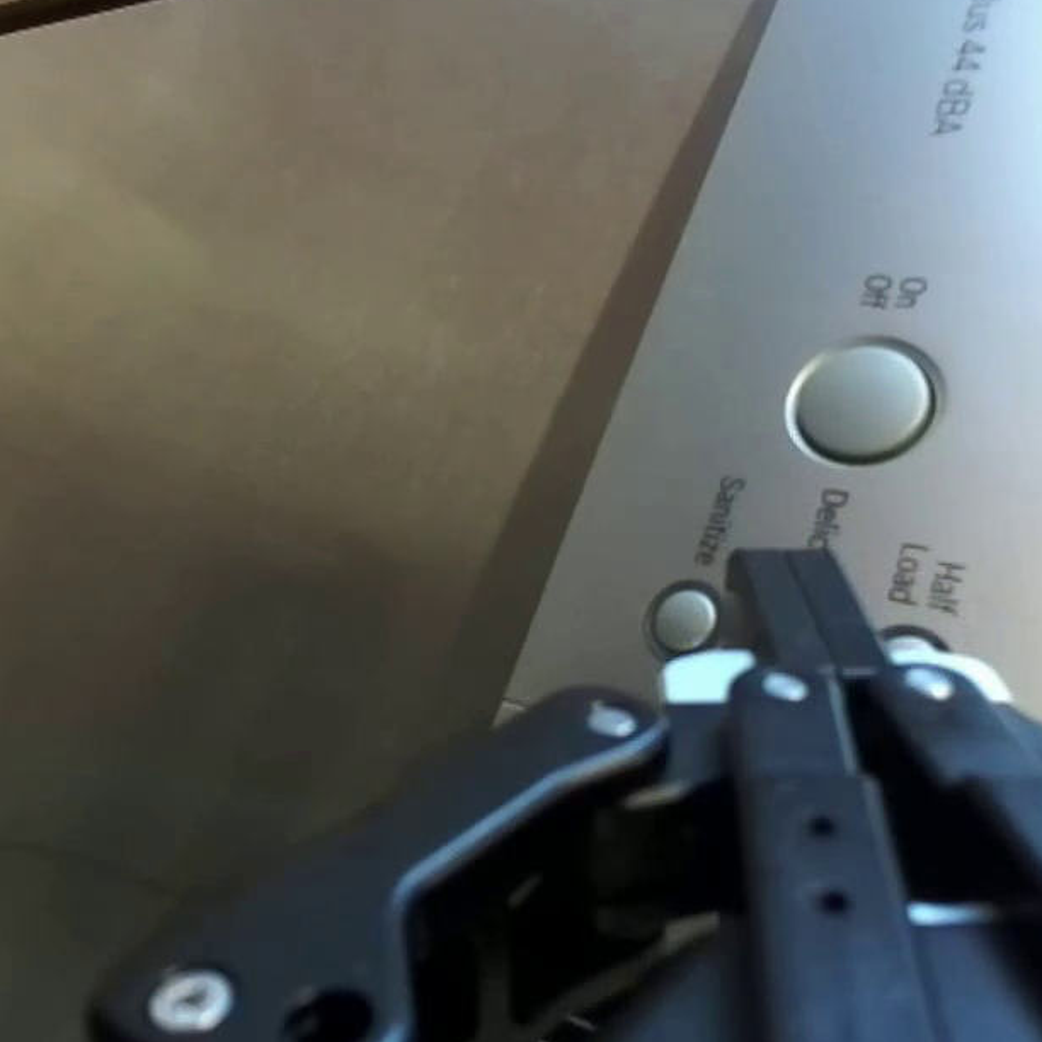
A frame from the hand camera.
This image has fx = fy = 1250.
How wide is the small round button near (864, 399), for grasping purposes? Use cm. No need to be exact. 2
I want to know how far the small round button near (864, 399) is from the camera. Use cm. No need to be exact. 20
